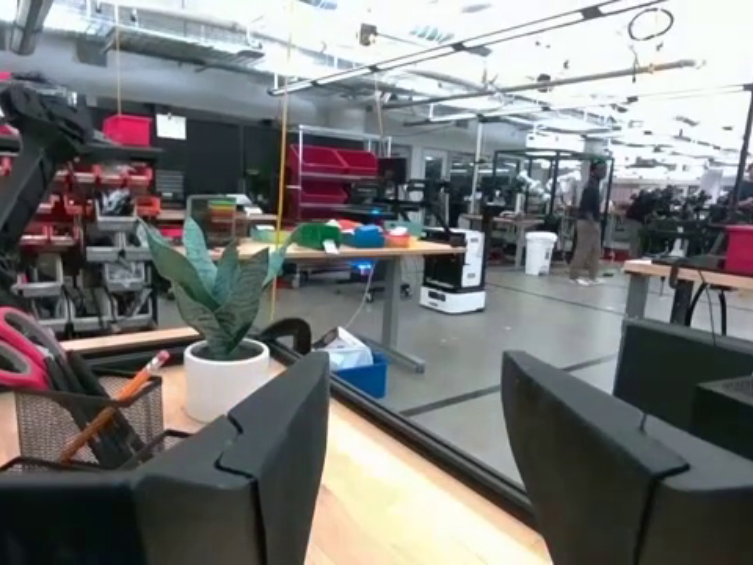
Q1. Suppose a fan blew on the red-handled scissors from the side that faces away from the centre of the picture. Which way would it get pushed, left or right?
A1. right

Q2. Scanning the photo from its right edge to its left, does the centre come after or before the red-handled scissors?
A2. before

